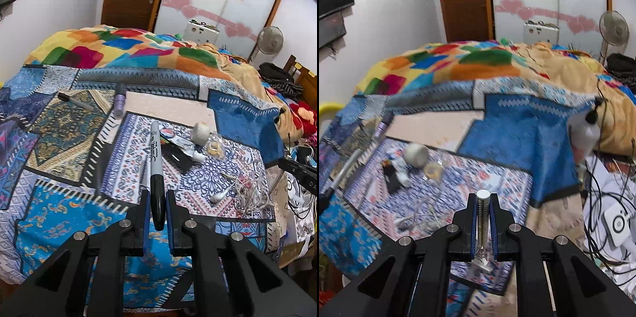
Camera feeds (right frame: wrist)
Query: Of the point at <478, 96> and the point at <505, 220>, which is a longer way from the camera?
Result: The point at <478, 96>
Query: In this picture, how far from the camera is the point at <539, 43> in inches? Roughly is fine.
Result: Approx. 29 inches
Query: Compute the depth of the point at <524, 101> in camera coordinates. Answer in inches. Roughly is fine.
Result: Approx. 12 inches
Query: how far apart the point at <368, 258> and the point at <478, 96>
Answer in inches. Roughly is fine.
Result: Approx. 15 inches
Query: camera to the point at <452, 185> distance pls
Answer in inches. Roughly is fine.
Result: Approx. 8 inches
